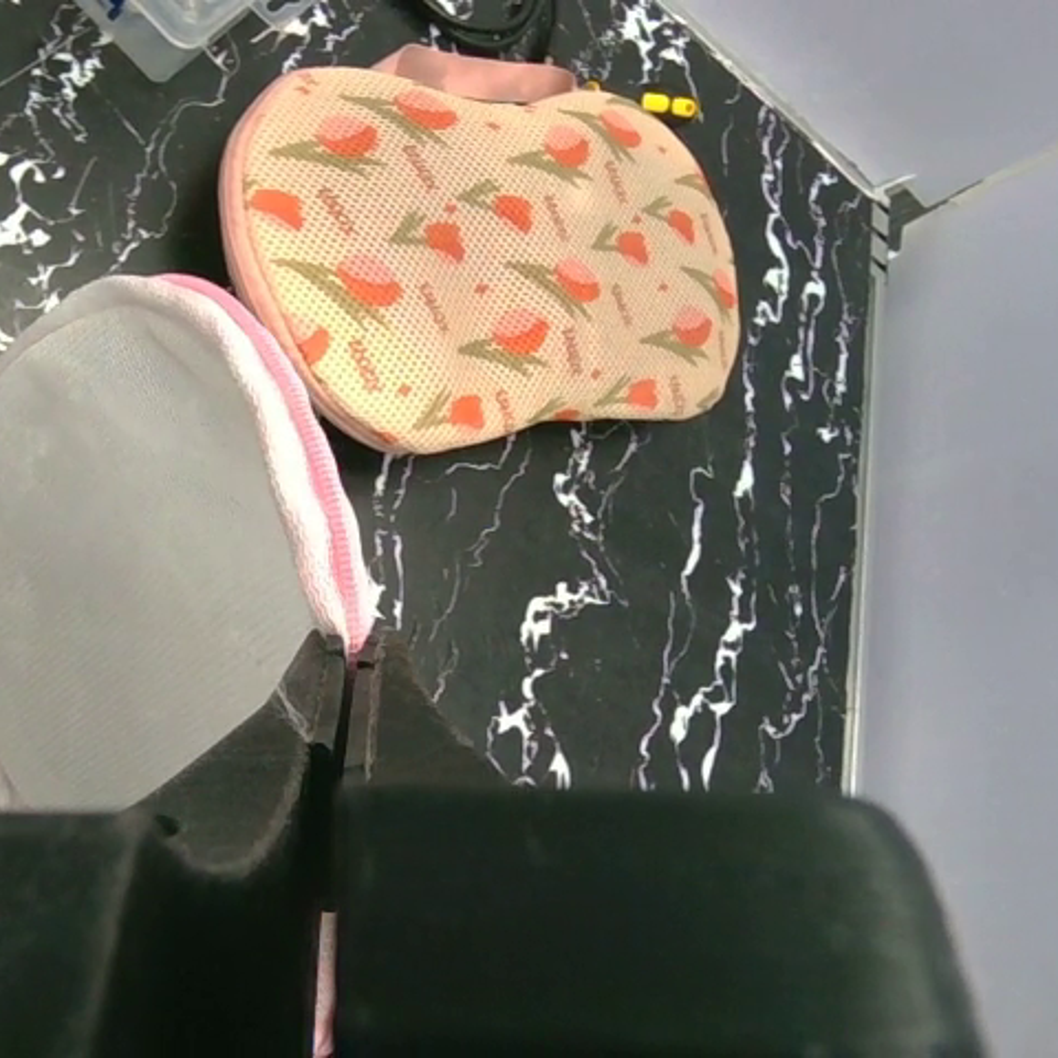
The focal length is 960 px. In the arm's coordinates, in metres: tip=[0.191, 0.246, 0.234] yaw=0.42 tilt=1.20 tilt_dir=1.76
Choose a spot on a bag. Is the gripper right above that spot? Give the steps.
Bag: at (477, 243)
Going straight down, the gripper lands at: (55, 735)
Offset right in the image ~ 0.153 m
Offset up in the image ~ 0.216 m
Image right, in the arm's axes = (cos(yaw), sin(yaw)) = (cos(0.42), sin(0.42)) = (0.913, 0.408)
Image up, in the arm's axes = (-sin(yaw), cos(yaw)) = (-0.408, 0.913)
Move = offset right * image right + offset up * image up = 0.153 * (0.913, 0.408) + 0.216 * (-0.408, 0.913) = (0.052, 0.260) m
New position = tip + move = (0.191, 0.246) + (0.052, 0.260) = (0.243, 0.506) m
Length of the move = sqrt(0.052**2 + 0.260**2) = 0.265 m
Lined up (within 0.02 m)? 0.265 >= 0.02, so no
